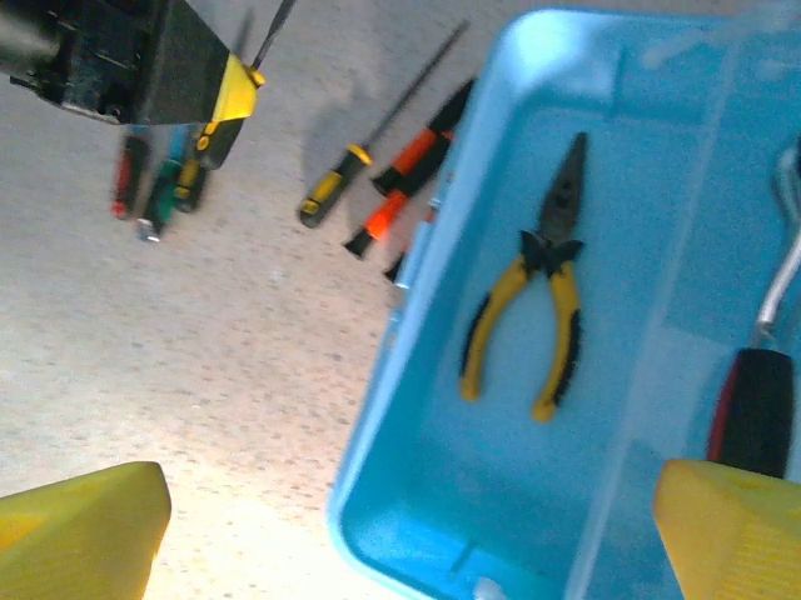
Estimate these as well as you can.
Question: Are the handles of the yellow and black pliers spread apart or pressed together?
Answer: Spread apart

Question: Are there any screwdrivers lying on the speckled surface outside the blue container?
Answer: Yes, there are several screwdrivers lying on the speckled surface.

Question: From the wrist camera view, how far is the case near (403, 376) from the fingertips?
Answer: About 5.4 inches straight-line.

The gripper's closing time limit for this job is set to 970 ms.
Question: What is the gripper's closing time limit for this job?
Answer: 970 ms

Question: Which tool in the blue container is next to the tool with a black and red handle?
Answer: The needle-nose pliers

